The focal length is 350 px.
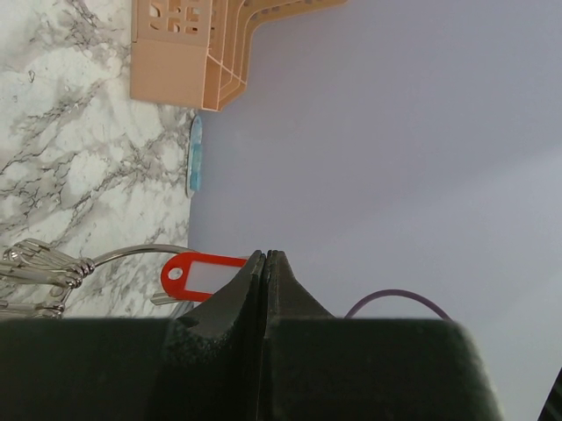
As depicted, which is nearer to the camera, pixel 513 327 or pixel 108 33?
pixel 108 33

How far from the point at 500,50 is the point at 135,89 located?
677 millimetres

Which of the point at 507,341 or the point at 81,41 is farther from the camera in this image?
the point at 507,341

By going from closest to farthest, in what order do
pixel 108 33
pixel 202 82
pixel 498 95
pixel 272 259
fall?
pixel 272 259, pixel 108 33, pixel 202 82, pixel 498 95

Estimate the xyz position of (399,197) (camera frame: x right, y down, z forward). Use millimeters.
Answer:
(250, -38, 742)

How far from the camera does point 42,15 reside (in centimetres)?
25.8

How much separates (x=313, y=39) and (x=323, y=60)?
0.045 m

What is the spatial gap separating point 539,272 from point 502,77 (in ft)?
1.399

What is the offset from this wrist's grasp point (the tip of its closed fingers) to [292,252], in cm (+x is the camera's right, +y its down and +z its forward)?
(2.7, 6.6, 64.0)

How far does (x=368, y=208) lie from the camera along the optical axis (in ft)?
2.470

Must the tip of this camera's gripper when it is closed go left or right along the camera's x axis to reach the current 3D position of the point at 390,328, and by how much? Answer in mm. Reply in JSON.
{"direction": "right", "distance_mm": 17}

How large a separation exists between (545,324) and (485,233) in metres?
0.265

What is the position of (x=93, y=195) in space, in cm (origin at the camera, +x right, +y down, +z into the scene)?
(-20.2, -2.1, 36.1)

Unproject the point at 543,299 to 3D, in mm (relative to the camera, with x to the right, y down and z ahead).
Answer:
(580, 189, 762)

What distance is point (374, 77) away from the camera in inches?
27.50

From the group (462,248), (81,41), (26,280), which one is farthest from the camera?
(462,248)

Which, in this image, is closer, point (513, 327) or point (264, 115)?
point (264, 115)

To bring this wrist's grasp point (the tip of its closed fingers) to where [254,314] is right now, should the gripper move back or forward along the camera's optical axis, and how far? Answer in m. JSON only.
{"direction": "back", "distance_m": 0.069}

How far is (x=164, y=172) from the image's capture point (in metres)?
0.564

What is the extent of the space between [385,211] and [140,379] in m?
0.758

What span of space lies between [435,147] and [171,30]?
55.3cm

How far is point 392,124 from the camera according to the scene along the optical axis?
714 mm

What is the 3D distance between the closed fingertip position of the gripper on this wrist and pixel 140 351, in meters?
0.118

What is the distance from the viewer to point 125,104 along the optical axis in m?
0.400

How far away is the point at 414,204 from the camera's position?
2.432 ft

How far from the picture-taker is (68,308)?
343 mm

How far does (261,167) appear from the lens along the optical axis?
2.480 ft
